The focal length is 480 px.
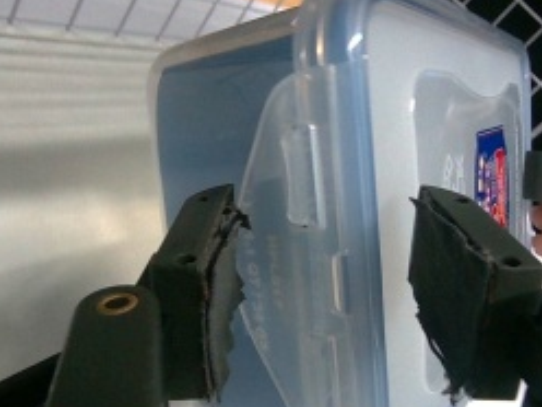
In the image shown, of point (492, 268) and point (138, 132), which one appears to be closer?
point (492, 268)

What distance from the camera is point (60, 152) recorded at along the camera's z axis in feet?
0.565

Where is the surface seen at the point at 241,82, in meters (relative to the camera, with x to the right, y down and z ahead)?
(-0.007, -0.029, 0.115)

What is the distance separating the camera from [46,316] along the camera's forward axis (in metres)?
0.134

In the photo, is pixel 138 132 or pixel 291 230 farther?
pixel 138 132

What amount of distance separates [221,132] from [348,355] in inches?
2.50

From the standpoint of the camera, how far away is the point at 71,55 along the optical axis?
20.8 cm

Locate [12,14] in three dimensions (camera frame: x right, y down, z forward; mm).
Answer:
(-108, -79, 200)

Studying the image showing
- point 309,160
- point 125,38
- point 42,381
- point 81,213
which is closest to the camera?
point 42,381

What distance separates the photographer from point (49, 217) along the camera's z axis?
153mm

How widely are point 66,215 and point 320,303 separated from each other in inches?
3.74

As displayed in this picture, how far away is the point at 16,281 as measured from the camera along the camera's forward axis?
13.5 cm

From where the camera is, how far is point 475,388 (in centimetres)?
7.7

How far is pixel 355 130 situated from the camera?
0.314 feet

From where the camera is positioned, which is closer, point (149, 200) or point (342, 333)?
point (342, 333)

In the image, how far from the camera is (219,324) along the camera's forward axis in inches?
3.38

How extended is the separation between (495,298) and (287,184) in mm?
48

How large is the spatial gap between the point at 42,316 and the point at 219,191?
0.218 ft

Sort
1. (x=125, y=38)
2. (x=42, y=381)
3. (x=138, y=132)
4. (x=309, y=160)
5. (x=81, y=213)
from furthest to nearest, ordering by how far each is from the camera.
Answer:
1. (x=125, y=38)
2. (x=138, y=132)
3. (x=81, y=213)
4. (x=309, y=160)
5. (x=42, y=381)

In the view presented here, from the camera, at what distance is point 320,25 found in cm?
9.6

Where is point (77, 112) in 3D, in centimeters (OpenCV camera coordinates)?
(-7.6, -3.6, 18.9)

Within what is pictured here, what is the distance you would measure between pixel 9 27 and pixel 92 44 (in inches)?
1.40

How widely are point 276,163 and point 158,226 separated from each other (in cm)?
8.6
